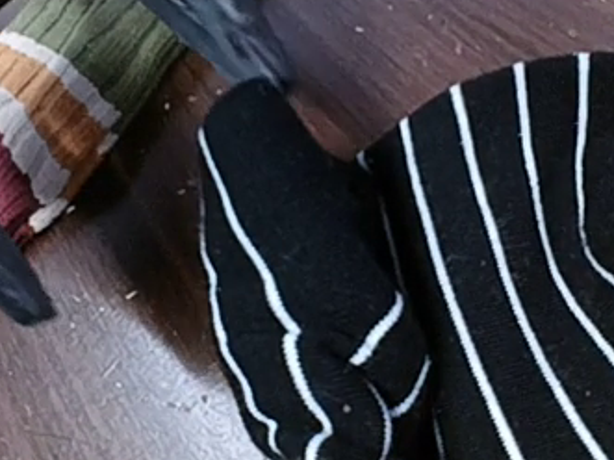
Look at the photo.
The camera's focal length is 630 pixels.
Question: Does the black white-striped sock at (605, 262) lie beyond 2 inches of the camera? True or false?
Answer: true

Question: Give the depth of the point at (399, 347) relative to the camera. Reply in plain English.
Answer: I'd say 3.6 inches.

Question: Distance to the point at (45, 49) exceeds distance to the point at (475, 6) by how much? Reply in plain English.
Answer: Roughly 1.7 inches.

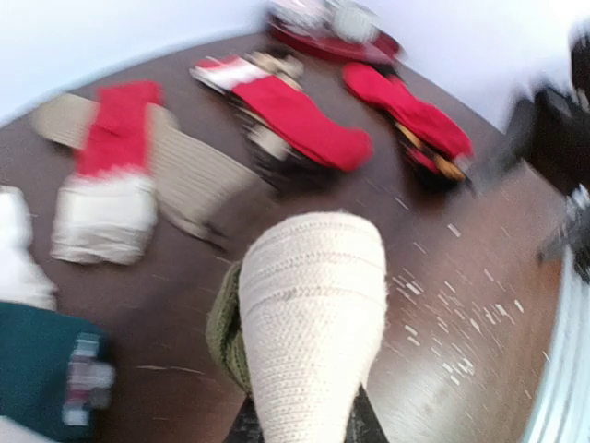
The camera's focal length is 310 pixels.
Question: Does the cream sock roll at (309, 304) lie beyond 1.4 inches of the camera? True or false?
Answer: true

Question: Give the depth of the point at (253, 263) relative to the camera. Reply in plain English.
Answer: I'd say 3.6 inches.

